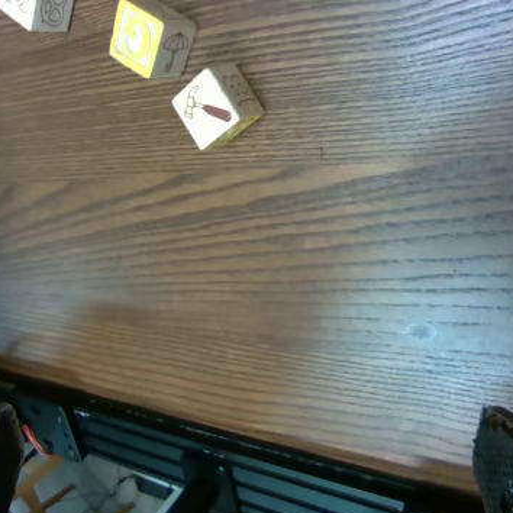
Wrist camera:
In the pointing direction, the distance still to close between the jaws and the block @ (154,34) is 19 cm.
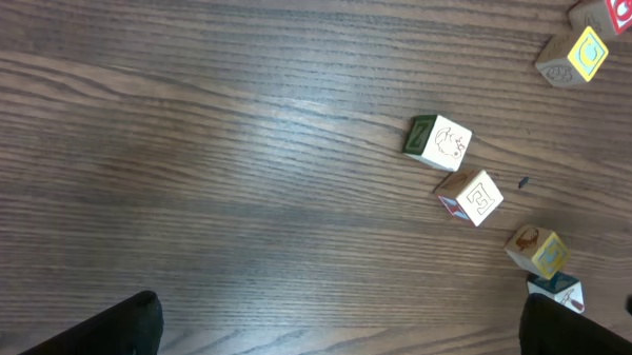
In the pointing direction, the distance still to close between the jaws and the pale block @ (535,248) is 15 cm.
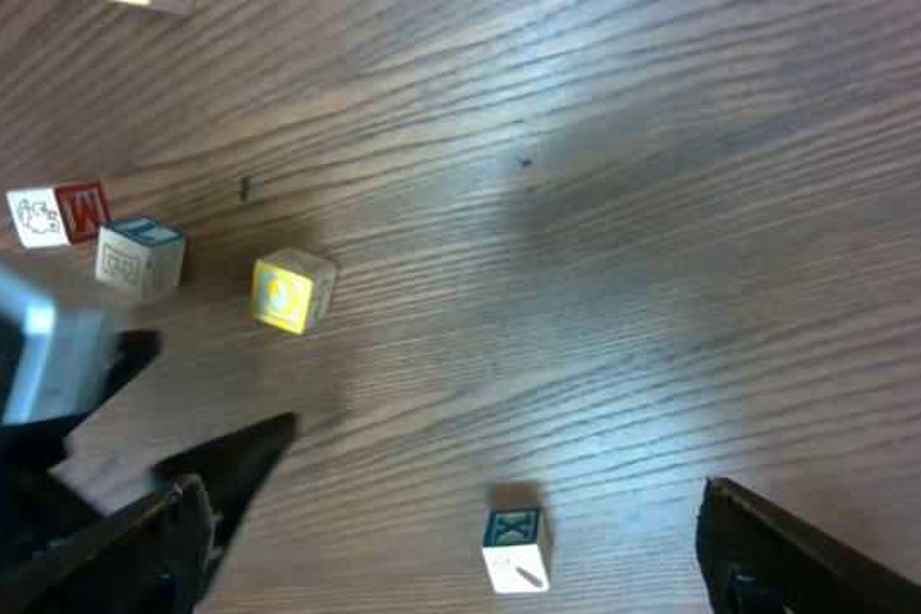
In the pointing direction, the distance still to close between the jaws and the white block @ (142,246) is 19 cm.
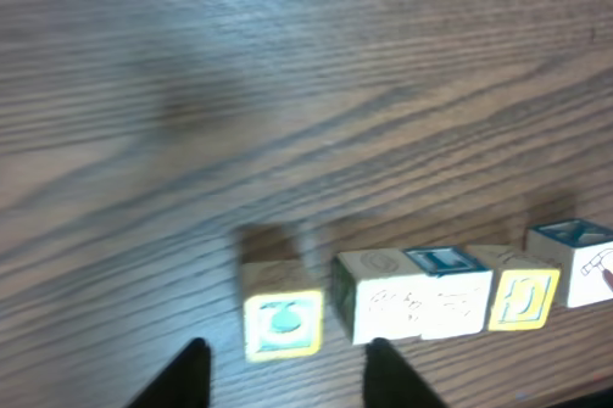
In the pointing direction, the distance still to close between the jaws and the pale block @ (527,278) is 7 cm.
